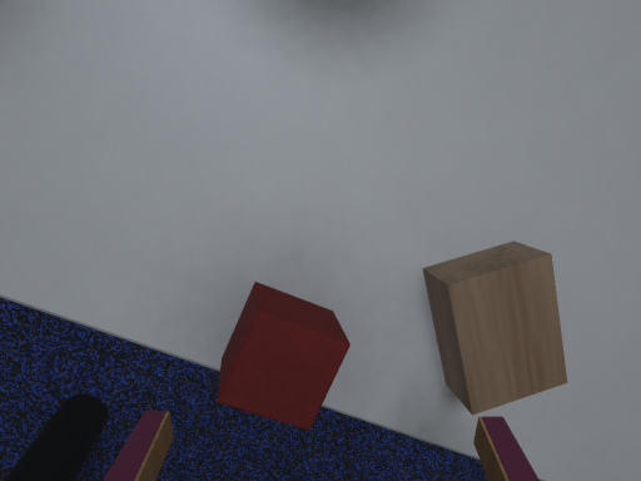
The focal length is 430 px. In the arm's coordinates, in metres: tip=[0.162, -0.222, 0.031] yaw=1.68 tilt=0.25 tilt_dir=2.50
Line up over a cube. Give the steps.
Cube: at (282, 357)
Where the gripper would land: (315, 398)
Gap right in the picture ≈ -0.010 m
Gap up in the picture ≈ 0.015 m
Picture right, in the arm's axes = (cos(yaw), sin(yaw)) = (cos(1.68), sin(1.68)) = (-0.109, 0.994)
Picture up, in the arm's axes = (-sin(yaw), cos(yaw)) = (-0.994, -0.109)
Move = gap right × picture right + gap up × picture up = -0.010 × (-0.109, 0.994) + 0.015 × (-0.994, -0.109) = (-0.014, -0.012) m
Target = tip + move = (0.162, -0.222) + (-0.014, -0.012) = (0.148, -0.234) m
Distance to move = √((-0.014)² + (-0.012)²) = 0.018 m
Lined up before the move (within 0.02 m)? 0.018 < 0.02, so yes
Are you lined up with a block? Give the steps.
Block: at (497, 325)
Where the gripper would land: (315, 398)
Gap right in the picture ≈ 0.072 m
Gap up in the picture ≈ 0.018 m
Picture right, in the arm's axes = (cos(yaw), sin(yaw)) = (cos(1.68), sin(1.68)) = (-0.109, 0.994)
Picture up, in the arm's axes = (-sin(yaw), cos(yaw)) = (-0.994, -0.109)
Move = gap right × picture right + gap up × picture up = 0.072 × (-0.109, 0.994) + 0.018 × (-0.994, -0.109) = (-0.026, 0.070) m
Target = tip + move = (0.162, -0.222) + (-0.026, 0.070) = (0.136, -0.152) m
Distance to move = √((-0.026)² + 0.070²) = 0.075 m
Lined up (within 0.02 m)? 0.075 ≥ 0.02, so no
